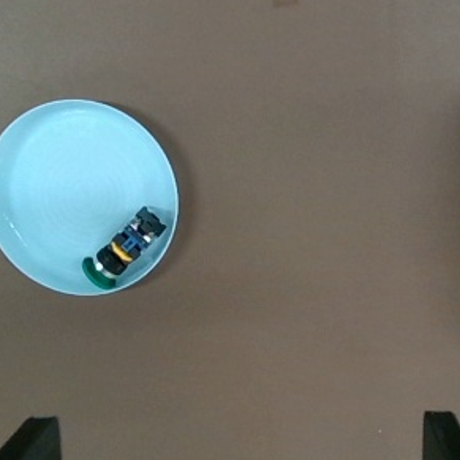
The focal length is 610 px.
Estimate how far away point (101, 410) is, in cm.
62.3
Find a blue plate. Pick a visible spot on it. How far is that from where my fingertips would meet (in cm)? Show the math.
Where the fingertips would meet: at (246, 425), depth ≈ 16.4 cm
Blue plate: at (41, 187), depth ≈ 58.1 cm
Ahead = object depth - fingertip depth = 58.1 - 16.4 = 41.7 cm
Right of the fingertips ≈ -22.1 cm
Down from the fingertips ≈ -6.8 cm
Straight-line distance = sqrt(ahead^2 + right^2 + down^2) = sqrt(41.7^2 + (-22.1)^2 + (-6.8)^2) = 47.7 cm
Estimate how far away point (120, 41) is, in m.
0.56
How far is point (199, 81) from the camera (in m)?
0.56
